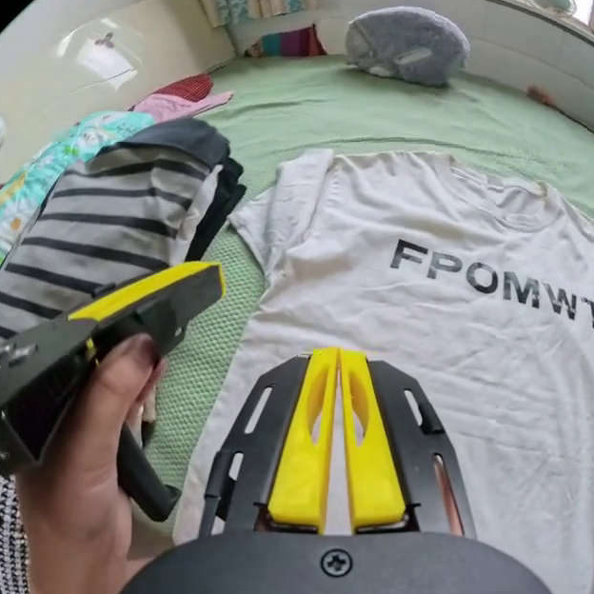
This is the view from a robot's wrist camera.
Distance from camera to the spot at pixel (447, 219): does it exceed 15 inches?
No
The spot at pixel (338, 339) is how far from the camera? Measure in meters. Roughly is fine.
0.25 meters
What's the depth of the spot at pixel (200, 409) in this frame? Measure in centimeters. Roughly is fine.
25 centimeters
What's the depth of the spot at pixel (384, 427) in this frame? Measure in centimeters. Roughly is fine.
7 centimeters
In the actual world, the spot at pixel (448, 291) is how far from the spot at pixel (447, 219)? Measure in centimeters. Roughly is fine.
11 centimeters
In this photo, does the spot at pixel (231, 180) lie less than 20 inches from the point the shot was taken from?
Yes
